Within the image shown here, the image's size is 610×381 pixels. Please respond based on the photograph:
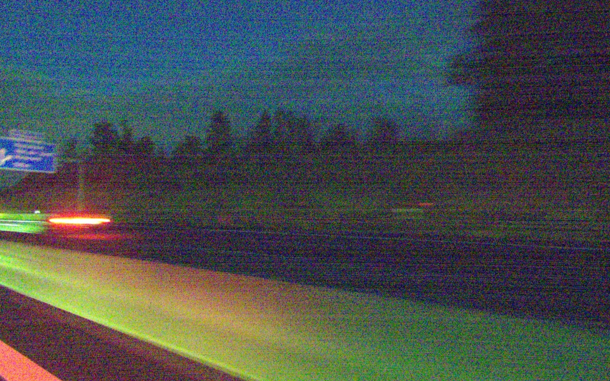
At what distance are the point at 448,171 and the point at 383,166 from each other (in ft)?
18.4

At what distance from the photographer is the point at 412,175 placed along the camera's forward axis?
1204 inches

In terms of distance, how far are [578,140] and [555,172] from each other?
4.23m

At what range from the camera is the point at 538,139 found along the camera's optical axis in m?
28.7

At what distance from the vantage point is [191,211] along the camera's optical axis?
4015 centimetres

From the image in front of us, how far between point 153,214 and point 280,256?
110ft

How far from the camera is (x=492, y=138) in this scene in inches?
1257

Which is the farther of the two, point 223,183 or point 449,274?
point 223,183

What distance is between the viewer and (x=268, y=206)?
3494 centimetres

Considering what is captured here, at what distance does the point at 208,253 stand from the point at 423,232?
12.6 metres

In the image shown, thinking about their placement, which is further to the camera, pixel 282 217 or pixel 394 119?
pixel 394 119

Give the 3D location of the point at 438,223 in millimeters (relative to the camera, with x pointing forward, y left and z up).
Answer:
(21258, -6627, -1596)

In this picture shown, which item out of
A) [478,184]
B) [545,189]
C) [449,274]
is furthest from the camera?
[478,184]

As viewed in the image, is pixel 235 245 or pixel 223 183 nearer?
pixel 235 245

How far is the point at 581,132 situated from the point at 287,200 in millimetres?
20432

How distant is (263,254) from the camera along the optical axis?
13800 mm

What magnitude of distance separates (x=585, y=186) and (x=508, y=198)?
3596mm

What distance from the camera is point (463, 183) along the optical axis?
2735 cm

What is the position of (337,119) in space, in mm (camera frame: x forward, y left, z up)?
(61964, -4705, 10010)

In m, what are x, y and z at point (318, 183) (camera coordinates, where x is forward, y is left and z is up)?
(35.60, -1.08, 0.56)

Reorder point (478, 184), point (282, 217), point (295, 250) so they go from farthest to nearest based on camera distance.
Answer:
1. point (282, 217)
2. point (478, 184)
3. point (295, 250)

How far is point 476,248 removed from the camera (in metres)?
14.1

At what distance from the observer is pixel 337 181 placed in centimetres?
3437
